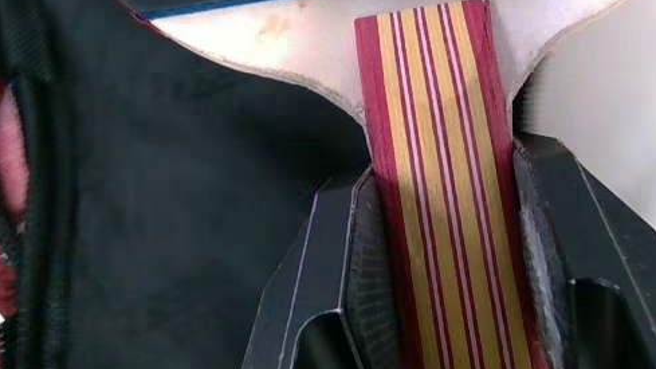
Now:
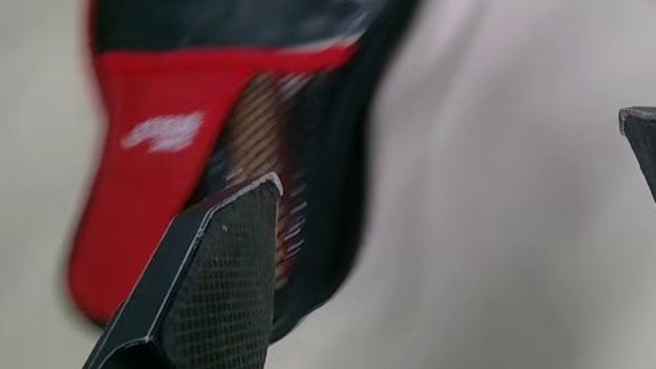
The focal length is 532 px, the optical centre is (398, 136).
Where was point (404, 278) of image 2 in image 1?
out of view
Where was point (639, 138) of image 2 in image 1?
on the gripper
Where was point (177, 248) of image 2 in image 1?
on the gripper
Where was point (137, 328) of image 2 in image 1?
on the gripper
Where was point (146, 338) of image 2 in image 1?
on the gripper
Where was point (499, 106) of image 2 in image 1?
out of view
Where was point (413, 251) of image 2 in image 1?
out of view
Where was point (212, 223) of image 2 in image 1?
on the gripper
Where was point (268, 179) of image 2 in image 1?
on the gripper
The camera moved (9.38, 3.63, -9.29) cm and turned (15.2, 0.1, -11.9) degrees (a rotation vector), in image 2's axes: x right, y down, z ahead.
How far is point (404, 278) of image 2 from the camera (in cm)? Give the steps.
Same point in image 1: out of view, so can't triangulate
Depth by eye ≈ 20.5 cm
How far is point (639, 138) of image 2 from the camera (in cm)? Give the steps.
Same point in image 1: it moves with the camera, so can't triangulate
Depth by eye ≈ 9.7 cm
